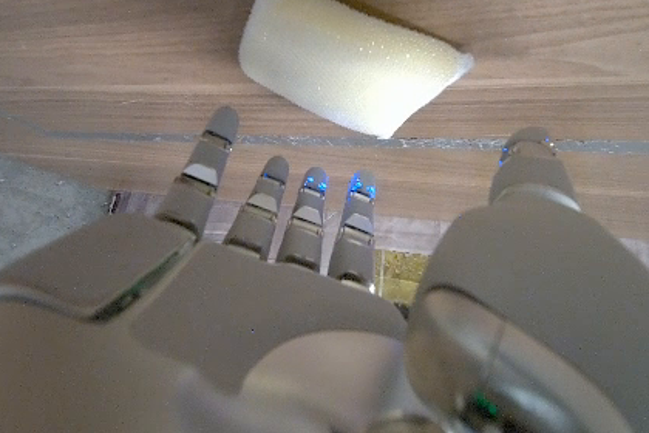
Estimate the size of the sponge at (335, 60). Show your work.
Real size ~ 9.7 cm
Opposite edges: (246, 26), (431, 98)
Apparent size = sqrt((431 - 246)**2 + (98 - 26)**2) = 199 px
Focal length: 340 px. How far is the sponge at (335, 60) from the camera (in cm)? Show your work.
Depth = focal length * real size / apparent size = 340 * 9.7 / 199 = 16.6 cm
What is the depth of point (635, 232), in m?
0.403
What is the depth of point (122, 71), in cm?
24.5
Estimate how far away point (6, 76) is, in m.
0.283
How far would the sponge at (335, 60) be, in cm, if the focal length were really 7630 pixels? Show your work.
Depth = focal length * real size / apparent size = 7630 * 9.7 / 199 = 371.9 cm
